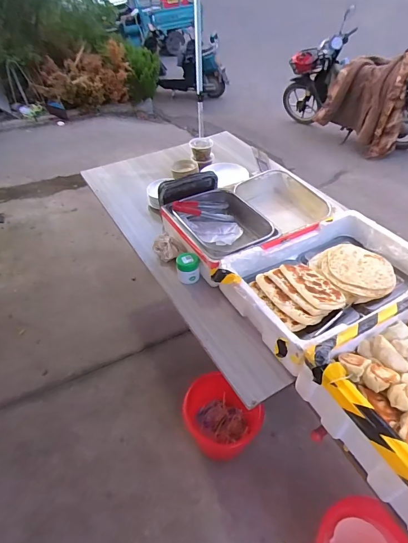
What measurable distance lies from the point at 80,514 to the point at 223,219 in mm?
1235

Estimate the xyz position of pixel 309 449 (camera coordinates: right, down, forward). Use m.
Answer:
(0.442, 0.743, 1.397)

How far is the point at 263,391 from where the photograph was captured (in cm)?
86.4

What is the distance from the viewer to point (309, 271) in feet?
3.606

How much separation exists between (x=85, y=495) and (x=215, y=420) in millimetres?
571

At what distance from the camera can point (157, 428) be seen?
4.955 feet

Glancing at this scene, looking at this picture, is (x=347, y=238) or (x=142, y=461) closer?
(x=347, y=238)

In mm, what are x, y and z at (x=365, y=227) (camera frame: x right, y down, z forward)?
(574, -159, 1201)

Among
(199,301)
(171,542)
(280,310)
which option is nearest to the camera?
(280,310)

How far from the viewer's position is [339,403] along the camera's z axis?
71.0 cm

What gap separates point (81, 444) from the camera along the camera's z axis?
146.6 cm

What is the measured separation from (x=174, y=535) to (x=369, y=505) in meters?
0.689

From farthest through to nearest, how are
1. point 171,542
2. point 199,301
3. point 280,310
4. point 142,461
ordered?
point 142,461, point 171,542, point 199,301, point 280,310

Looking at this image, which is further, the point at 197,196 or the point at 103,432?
the point at 103,432

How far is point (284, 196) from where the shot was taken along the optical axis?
4.895ft

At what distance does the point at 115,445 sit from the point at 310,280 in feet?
3.565

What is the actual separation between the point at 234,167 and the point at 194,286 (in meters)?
0.714

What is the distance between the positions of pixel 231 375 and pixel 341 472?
0.906m

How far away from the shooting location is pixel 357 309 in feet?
3.358

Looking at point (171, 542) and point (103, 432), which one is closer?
point (171, 542)

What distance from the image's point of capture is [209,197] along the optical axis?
4.508 feet

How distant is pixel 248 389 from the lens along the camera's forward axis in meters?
0.868

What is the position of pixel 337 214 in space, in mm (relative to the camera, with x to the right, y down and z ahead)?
(509, -216, 1289)
